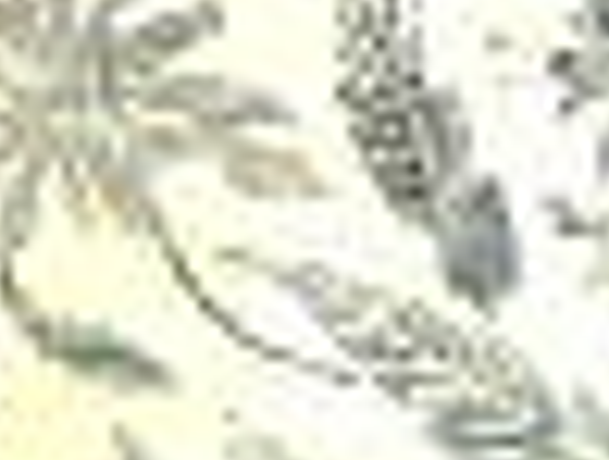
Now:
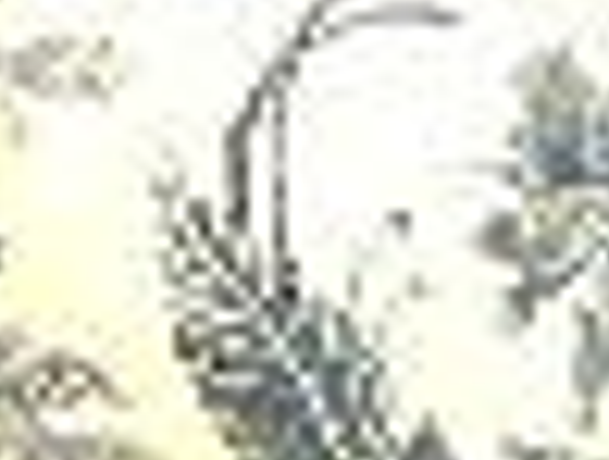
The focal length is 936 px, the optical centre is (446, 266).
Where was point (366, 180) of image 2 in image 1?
[479, 11]
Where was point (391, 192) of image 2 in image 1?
[495, 22]
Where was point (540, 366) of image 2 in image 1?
[573, 150]
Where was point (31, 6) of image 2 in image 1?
out of view
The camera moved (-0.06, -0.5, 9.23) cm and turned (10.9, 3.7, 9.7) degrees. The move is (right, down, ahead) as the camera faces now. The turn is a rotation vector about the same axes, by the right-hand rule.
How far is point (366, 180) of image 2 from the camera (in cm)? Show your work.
In image 1: (479, 11)
Lens distortion: small
Corrected for the turn = (479, 11) rotated by (-10.9, -3.7, -9.7) degrees = (391, 197)
Shift in x = 391 - 366 = 25 px
Pixels from centre = 391 - 446 = -55 px
Depth = (focal length · move right - pixels from centre · move ahead) / shift = (936 · (-0.06) - (-55) · 9.23) / 25 = (-56.16 - (-507.65)) / 25 = 451.49 / 25 = 18.1 cm
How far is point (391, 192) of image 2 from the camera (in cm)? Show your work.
In image 1: (495, 22)
Lens distortion: small
Corrected for the turn = (495, 22) rotated by (-10.9, -3.7, -9.7) degrees = (408, 205)
Shift in x = 408 - 391 = 17 px
Pixels from centre = 408 - 446 = -38 px
Depth = (focal length · move right - pixels from centre · move ahead) / shift = (936 · (-0.06) - (-38) · 9.23) / 17 = (-56.16 - (-350.74)) / 17 = 294.58 / 17 = 17.3 cm
